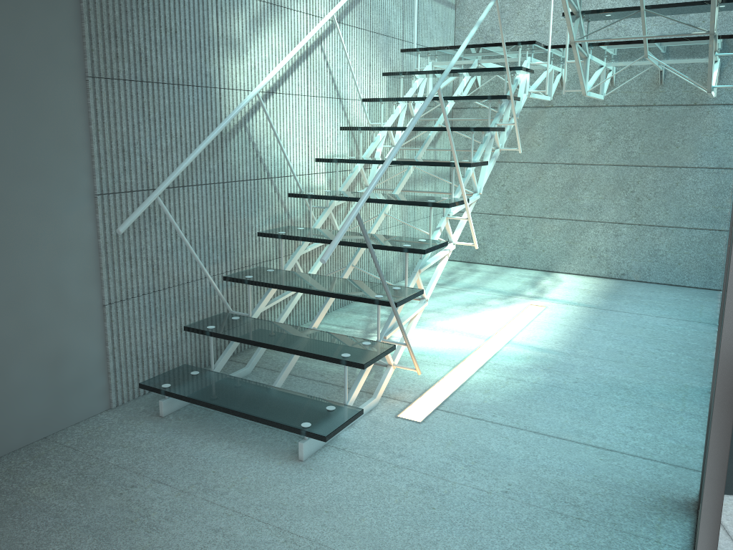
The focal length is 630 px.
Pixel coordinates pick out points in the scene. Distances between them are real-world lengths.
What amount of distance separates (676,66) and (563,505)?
3379 mm

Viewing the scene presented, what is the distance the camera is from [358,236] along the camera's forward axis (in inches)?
109

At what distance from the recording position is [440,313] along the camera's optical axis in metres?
3.68

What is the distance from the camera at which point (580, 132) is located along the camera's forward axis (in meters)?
4.50

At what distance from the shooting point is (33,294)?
208cm

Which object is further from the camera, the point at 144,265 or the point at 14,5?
the point at 144,265

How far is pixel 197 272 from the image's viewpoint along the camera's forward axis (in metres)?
2.71

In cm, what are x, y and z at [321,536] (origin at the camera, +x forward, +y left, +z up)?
(165, 12, -74)

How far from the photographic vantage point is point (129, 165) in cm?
236

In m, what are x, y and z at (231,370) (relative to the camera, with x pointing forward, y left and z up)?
(2.78, 0.59, -0.52)

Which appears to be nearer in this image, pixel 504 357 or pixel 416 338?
pixel 504 357

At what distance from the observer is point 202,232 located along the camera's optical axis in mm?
2710

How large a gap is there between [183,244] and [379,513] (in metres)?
1.40

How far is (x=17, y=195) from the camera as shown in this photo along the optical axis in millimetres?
2005

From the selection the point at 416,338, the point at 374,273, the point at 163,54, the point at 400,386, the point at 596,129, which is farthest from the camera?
the point at 596,129

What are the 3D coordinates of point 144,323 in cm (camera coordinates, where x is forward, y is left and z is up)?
(250, 87, -28)

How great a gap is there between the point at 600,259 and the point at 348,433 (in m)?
3.00

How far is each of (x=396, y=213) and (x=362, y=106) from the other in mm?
928

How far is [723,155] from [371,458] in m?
3.34

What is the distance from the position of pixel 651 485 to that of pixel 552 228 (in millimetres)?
3004

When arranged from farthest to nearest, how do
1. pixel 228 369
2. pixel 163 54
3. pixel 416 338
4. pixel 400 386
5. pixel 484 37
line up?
pixel 484 37, pixel 416 338, pixel 228 369, pixel 400 386, pixel 163 54

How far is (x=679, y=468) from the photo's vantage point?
1996 millimetres

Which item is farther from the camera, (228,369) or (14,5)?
(228,369)
